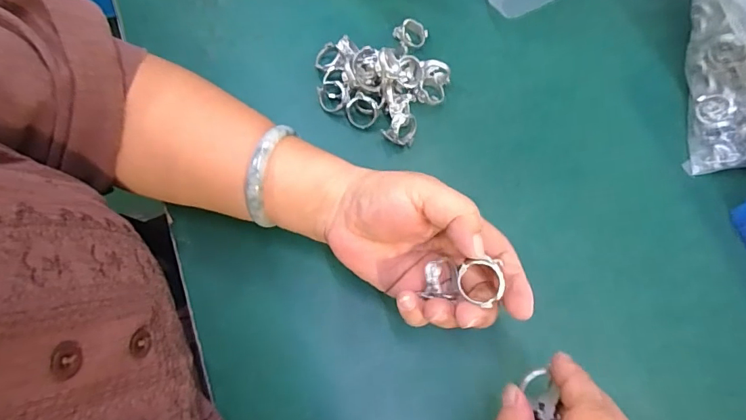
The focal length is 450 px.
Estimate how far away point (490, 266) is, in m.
0.243
